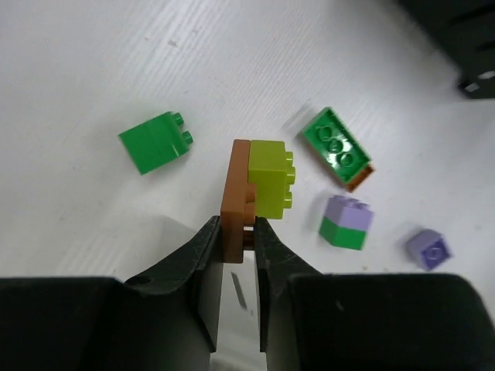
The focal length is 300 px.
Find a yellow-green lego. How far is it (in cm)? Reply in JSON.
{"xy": [271, 169], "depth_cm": 14.6}
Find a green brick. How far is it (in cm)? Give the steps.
Pixel: (155, 142)
Endpoints: (130, 154), (181, 129)
Span in the image = √((181 - 130)² + (154 - 129)²) = 57 px
True span ≈ 4.1 cm
Distance from the camera = focal length · true span / span in the image = 300 · 4.1 / 57 = 21.6 cm
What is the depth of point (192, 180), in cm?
26.4
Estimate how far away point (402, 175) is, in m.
0.303
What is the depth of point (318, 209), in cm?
29.4
